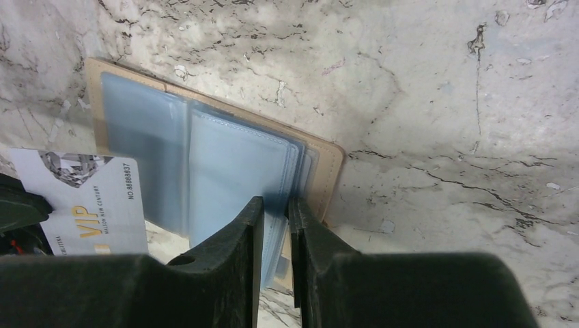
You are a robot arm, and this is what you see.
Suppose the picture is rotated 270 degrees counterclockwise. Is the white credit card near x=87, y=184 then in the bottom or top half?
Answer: top
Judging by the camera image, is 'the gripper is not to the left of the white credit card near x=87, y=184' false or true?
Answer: true
